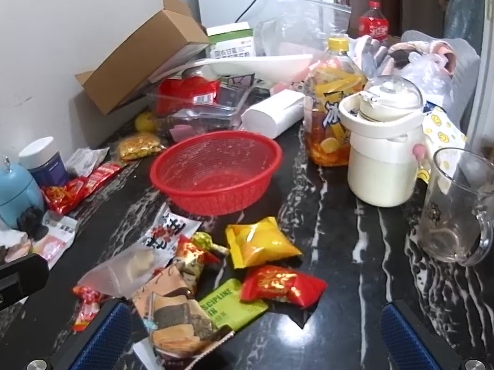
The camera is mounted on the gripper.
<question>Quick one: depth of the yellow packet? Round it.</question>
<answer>12 inches.</answer>
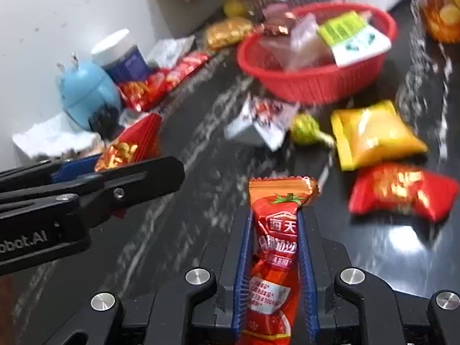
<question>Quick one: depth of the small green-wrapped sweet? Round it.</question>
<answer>11 inches.</answer>
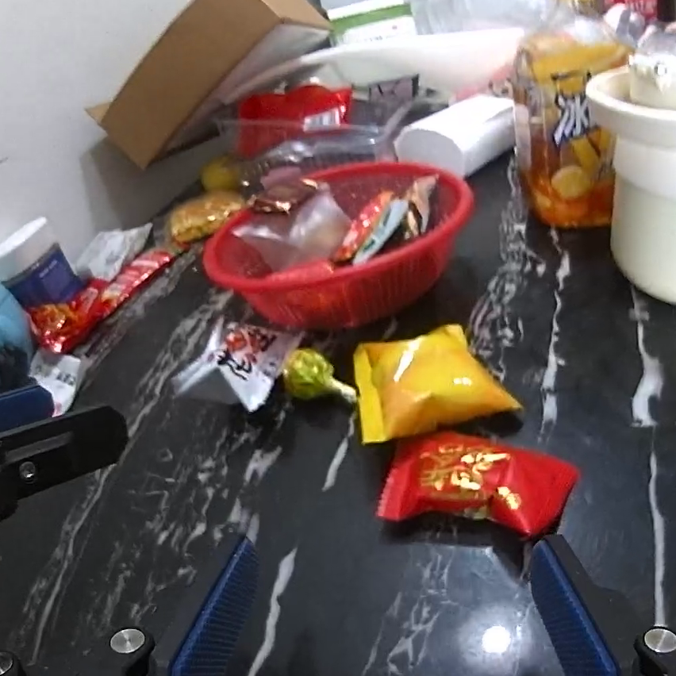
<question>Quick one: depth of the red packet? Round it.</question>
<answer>7 inches.</answer>
